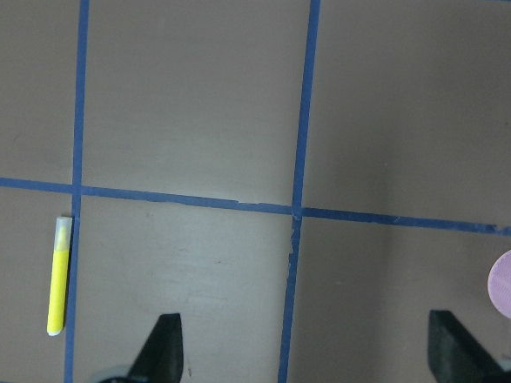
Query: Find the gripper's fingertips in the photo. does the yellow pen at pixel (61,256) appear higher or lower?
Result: In the photo, the yellow pen at pixel (61,256) appears higher than the gripper's fingertips.
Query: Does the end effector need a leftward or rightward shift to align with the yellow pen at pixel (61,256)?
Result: From what I can see, left.
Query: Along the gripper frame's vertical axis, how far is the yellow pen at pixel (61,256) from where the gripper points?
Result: Shift 0.061 m down.
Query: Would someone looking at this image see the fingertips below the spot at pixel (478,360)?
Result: No.
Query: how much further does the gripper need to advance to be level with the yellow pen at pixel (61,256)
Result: Looks like 0.270 m.
